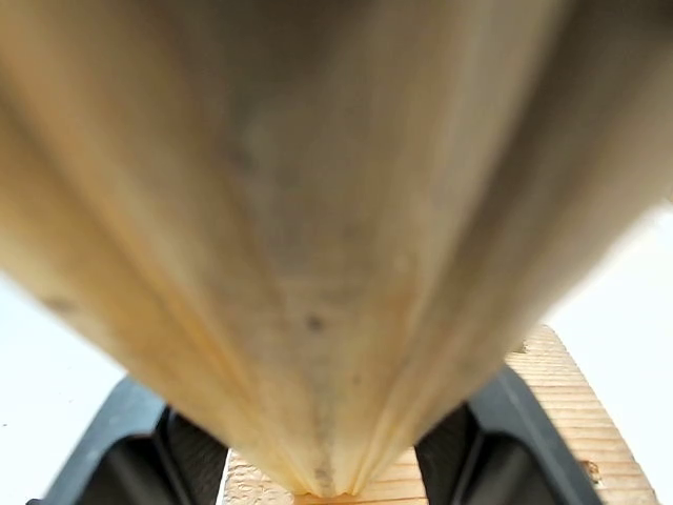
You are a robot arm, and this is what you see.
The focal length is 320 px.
Q: Find the distance between the spot at 328,383 and the camera. Roughly is fine.
A: Approx. 2 inches.
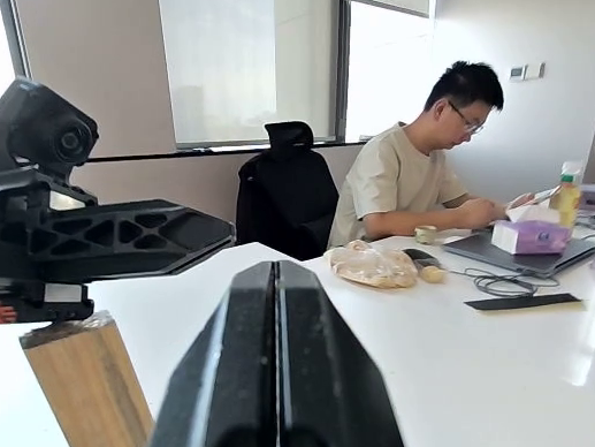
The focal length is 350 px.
Q: Find the distance between the spot at 76,156 and the camera. Roughly is fine.
A: Approx. 8 inches.
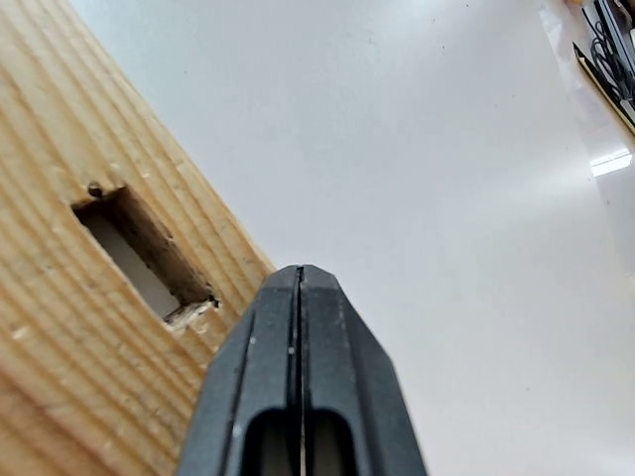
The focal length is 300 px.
Q: Find the distance between the spot at 232,80 and the camera. Roughly is fine.
A: Approx. 4 inches.
